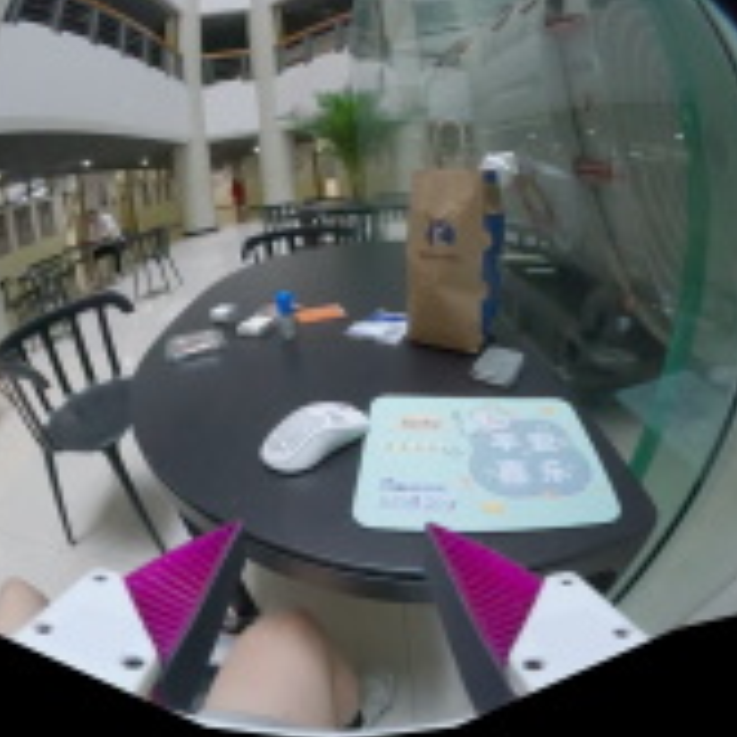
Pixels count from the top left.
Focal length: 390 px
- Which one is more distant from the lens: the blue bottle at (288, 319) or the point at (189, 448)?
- The blue bottle is the more distant one.
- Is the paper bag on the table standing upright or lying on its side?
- The paper bag is standing upright.
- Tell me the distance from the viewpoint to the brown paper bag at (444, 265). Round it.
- 23 inches from the camera.
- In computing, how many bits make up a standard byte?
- A standard byte is made up of eight bits.
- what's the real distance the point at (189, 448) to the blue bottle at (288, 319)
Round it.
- That's roughly 13 inches.
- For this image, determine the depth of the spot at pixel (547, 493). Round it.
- It's about 13 inches away.
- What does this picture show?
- A wide-angle view from a gripper shows a dark table in a large indoor hall, with a paper bag, a white computer mouse, a printed mat and several small items on it.
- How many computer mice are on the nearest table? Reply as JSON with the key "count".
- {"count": 1}
